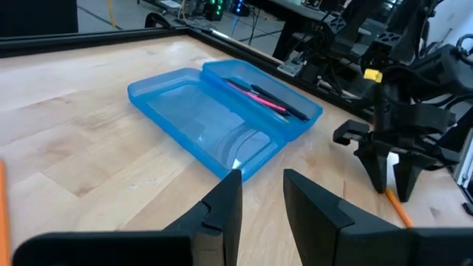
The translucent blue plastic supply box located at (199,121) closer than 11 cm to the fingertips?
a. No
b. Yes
a
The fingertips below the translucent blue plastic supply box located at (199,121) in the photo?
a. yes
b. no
a
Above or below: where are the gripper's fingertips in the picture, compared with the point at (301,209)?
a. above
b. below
a
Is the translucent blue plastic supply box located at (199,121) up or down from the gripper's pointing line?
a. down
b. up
a
